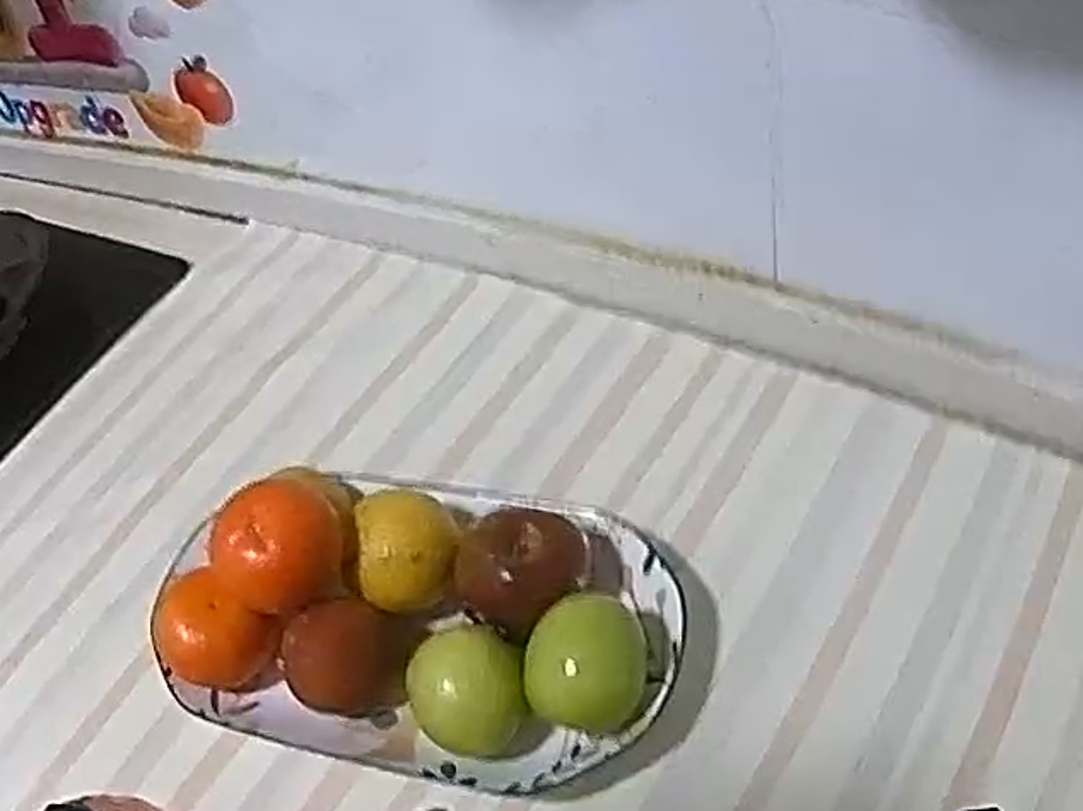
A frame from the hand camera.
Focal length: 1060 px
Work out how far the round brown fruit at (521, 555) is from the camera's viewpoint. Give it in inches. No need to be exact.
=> 19 in.
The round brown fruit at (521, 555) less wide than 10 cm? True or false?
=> True.
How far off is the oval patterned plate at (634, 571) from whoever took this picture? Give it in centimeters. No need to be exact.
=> 52 cm.
